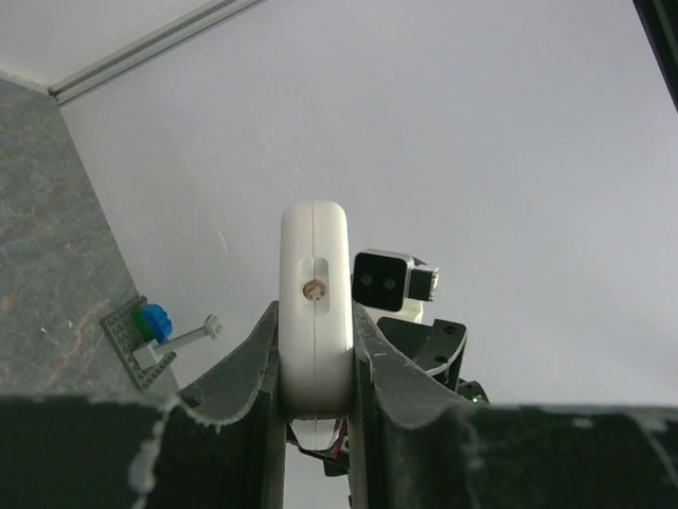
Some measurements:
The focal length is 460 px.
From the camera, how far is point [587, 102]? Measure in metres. 0.735
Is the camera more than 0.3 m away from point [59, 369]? yes
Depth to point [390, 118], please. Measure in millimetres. 769
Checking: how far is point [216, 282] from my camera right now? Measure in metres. 0.823
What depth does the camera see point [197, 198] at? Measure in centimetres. 81.4
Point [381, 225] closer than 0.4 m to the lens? no
